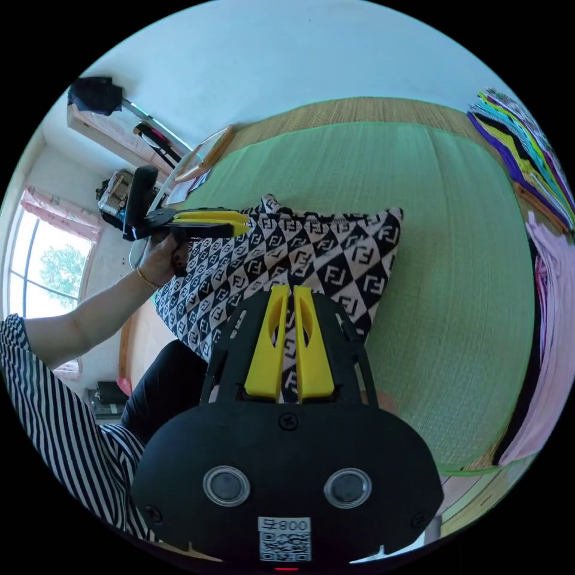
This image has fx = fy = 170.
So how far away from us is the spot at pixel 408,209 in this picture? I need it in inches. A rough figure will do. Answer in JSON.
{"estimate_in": 11}
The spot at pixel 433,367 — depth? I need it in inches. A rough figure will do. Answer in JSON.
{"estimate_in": 8}
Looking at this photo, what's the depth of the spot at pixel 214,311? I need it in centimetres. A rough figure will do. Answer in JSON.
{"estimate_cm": 38}
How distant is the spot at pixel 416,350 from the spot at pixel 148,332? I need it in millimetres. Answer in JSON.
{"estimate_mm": 3183}
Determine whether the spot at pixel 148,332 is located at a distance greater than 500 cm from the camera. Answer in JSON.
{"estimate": false}
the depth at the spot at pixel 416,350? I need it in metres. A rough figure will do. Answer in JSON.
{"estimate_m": 0.23}
